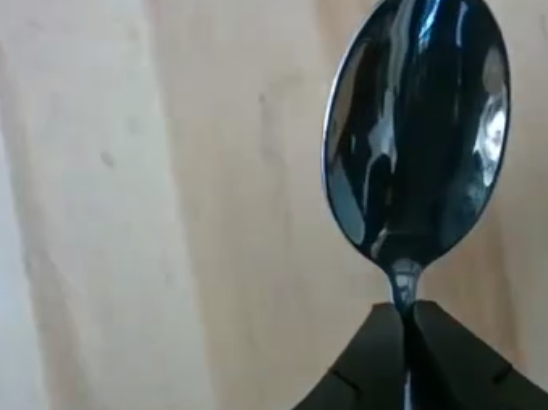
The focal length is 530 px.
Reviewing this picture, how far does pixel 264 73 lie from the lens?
14.1 cm

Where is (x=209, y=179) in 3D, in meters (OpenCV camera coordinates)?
(-0.016, -0.006, 0.143)

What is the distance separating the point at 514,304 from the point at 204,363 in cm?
8.2

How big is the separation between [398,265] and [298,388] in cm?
5.5

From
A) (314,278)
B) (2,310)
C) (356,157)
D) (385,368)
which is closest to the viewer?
(385,368)

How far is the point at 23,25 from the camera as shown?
0.526 feet

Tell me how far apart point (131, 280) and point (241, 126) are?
5.1cm

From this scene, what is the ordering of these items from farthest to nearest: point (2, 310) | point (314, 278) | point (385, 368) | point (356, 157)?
point (2, 310) → point (314, 278) → point (356, 157) → point (385, 368)

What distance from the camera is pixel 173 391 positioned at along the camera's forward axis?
14.2 cm

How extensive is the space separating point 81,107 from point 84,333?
0.06 meters

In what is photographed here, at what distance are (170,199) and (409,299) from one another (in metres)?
0.07

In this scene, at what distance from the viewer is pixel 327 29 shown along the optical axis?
138mm

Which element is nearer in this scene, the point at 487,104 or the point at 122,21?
the point at 487,104

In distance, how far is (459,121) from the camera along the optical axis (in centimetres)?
8.9

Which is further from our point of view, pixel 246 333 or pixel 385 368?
pixel 246 333

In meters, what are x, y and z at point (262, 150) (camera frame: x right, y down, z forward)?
(-0.002, -0.014, 0.140)

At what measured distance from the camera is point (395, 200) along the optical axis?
0.09 metres

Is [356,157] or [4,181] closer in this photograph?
[356,157]

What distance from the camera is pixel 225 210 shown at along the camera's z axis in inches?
5.57

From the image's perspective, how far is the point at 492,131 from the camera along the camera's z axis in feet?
0.29

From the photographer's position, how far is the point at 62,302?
0.499ft

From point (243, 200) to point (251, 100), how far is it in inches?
1.04

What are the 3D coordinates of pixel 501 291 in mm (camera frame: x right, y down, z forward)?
(56, 21, 122)
